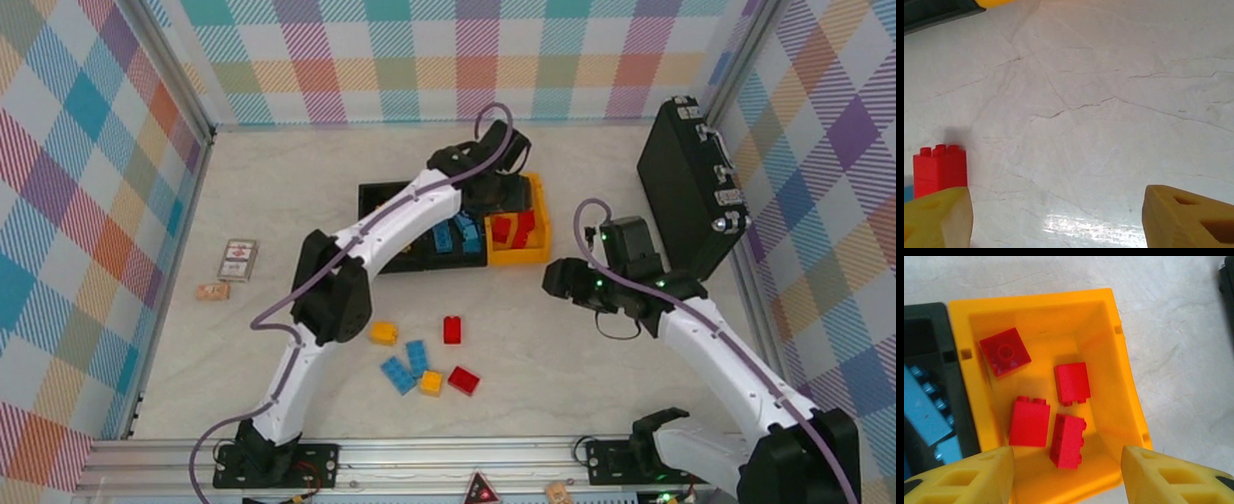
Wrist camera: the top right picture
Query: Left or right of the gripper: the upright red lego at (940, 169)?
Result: left
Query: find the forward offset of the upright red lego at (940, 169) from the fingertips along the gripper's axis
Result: 13.4 cm
